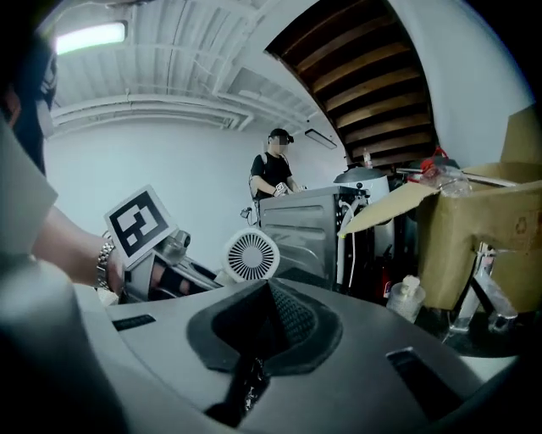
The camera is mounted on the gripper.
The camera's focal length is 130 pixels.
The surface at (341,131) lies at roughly 4.9 feet from the camera.
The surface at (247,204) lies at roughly 7.1 feet from the camera.
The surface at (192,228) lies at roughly 5.4 feet from the camera.
